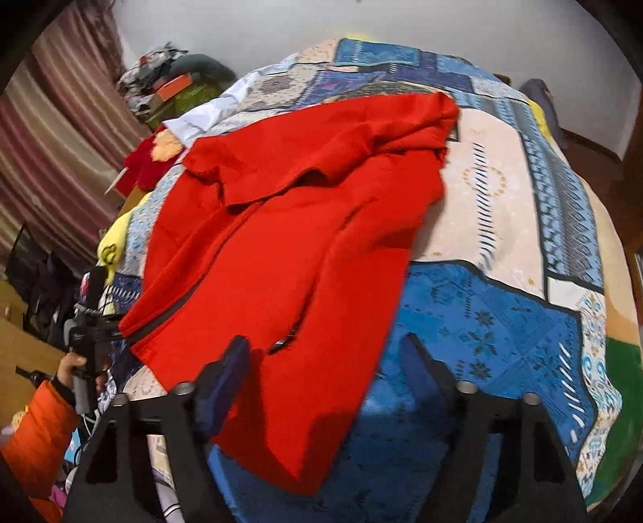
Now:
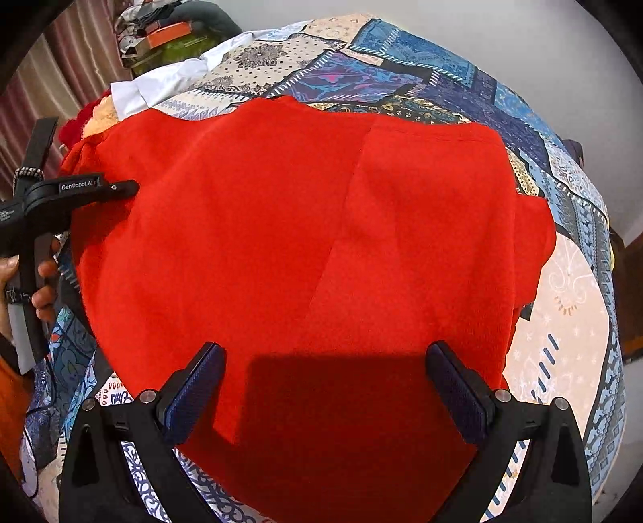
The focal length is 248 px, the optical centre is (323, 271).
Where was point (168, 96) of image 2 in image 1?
[217, 122]
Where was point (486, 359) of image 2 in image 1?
[427, 140]
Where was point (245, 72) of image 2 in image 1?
[271, 96]
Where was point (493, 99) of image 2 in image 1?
[435, 67]
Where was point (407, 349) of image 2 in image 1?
[395, 145]
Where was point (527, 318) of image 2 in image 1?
[458, 141]
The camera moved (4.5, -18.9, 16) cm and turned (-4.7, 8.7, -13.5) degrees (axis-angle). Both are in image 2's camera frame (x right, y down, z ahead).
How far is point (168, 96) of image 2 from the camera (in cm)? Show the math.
Match in image 1: (217, 122)
Lens distortion: too large to triangulate
Depth ~ 34.4 cm
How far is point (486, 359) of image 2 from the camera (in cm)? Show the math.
Match in image 1: (427, 140)
Lens distortion: too large to triangulate
Depth ~ 9.4 cm
